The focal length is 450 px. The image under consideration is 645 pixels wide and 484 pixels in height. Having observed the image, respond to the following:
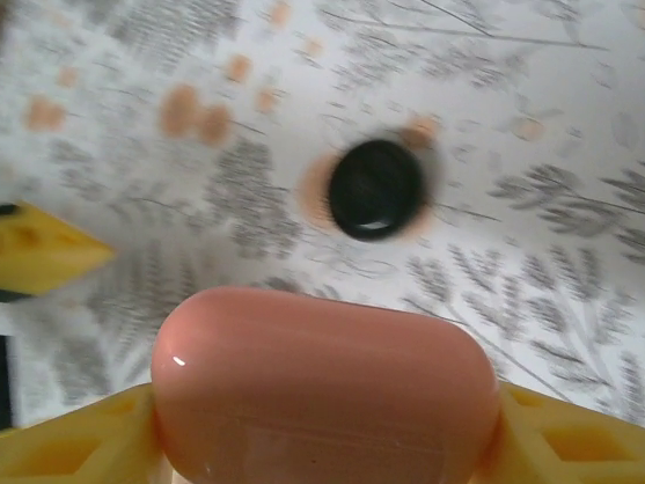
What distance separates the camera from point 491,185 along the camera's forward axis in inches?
7.79

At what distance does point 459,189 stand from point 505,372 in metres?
0.080

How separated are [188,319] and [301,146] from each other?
0.627 feet

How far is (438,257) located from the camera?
205 millimetres

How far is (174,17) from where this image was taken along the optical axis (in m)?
0.336

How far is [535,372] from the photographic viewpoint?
17.9cm

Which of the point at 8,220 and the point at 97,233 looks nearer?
the point at 8,220

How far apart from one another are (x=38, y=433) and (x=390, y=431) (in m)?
0.056

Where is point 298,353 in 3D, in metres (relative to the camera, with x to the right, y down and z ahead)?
(-0.004, 0.018, 0.072)

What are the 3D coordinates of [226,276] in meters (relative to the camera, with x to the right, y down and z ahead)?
(-0.057, 0.020, 0.269)

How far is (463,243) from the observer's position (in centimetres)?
20.0

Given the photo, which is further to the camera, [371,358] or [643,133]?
[643,133]

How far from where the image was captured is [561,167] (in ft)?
0.605

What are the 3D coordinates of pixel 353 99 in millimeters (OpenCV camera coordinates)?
(17, -77, 241)

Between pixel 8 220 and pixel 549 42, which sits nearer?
pixel 8 220

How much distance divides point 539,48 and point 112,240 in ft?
0.980

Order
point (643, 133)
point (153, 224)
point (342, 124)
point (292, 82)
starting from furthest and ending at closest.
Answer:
point (153, 224) > point (292, 82) > point (342, 124) > point (643, 133)

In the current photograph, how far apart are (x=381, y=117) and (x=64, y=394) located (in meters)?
0.307

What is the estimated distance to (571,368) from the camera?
0.173 metres

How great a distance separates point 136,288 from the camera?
0.312m

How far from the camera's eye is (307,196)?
9.74 inches

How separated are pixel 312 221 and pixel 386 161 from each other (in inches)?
2.30

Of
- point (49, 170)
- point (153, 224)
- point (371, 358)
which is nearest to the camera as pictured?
point (371, 358)
